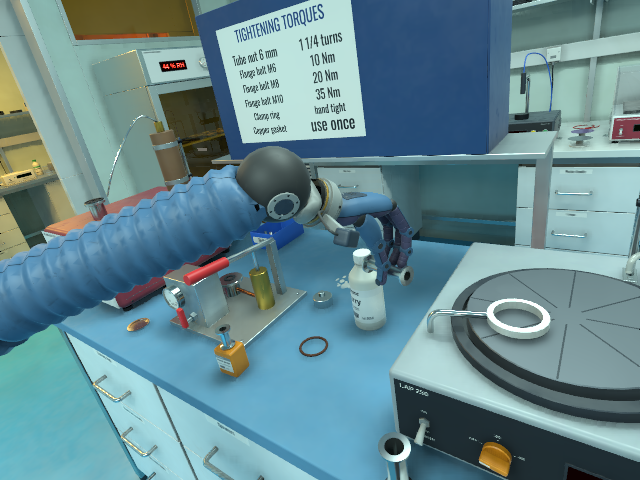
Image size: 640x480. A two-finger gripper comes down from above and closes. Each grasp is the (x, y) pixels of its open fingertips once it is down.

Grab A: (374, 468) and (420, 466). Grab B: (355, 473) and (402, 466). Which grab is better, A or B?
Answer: A

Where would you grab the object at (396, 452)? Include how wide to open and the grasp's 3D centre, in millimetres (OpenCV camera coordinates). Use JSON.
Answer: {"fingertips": [[372, 464], [420, 462]], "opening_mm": 60, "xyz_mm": [96, 281, 477]}

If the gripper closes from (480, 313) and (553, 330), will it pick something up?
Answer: Yes

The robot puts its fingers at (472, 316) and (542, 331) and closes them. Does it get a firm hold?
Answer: No

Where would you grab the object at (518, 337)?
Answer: [[486, 329], [554, 321]]

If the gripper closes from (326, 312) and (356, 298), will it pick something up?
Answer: No

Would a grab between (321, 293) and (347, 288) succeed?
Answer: No

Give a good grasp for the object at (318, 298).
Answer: [[310, 304], [336, 299]]

